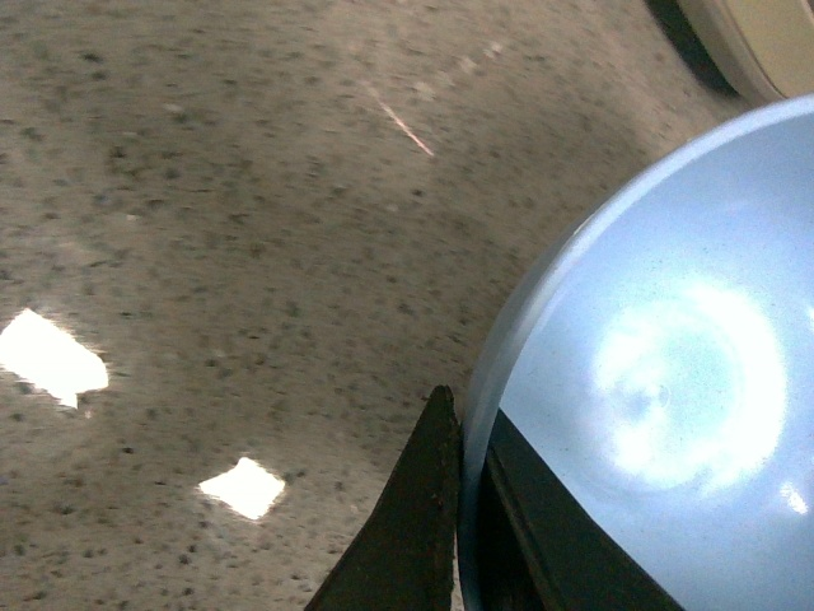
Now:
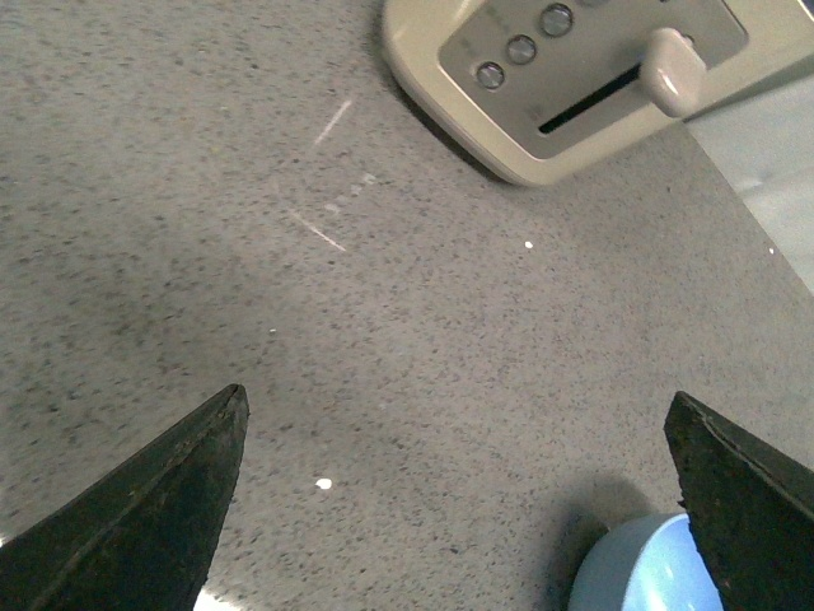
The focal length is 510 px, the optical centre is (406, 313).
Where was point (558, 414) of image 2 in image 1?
hidden
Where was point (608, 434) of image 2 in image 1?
hidden
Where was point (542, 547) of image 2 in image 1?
out of view
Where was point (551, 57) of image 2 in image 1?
out of view
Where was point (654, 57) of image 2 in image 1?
out of view
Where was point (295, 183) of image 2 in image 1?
[380, 31]
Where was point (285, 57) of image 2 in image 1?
out of view
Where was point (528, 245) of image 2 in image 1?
hidden
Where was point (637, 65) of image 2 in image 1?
out of view
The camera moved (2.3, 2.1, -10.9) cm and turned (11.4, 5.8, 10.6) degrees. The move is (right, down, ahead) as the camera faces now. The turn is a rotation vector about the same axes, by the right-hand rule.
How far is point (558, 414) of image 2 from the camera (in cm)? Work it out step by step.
Same point in image 1: hidden, so can't triangulate
Depth ~ 32.1 cm
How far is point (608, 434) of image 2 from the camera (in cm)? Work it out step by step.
Same point in image 1: hidden, so can't triangulate
Depth ~ 34.3 cm
